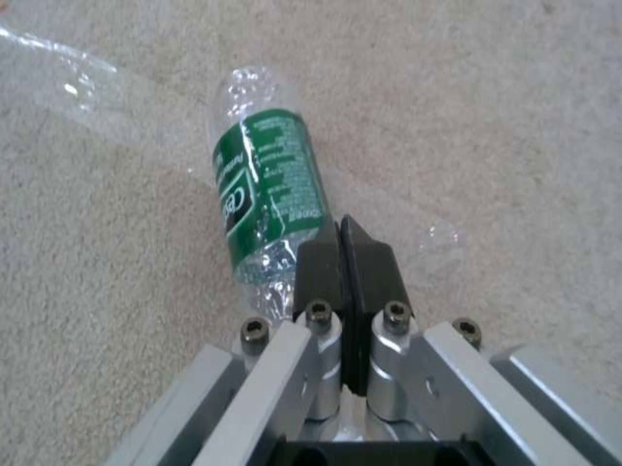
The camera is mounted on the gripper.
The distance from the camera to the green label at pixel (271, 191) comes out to 0.164 meters.
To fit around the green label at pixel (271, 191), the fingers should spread 0.055 meters.
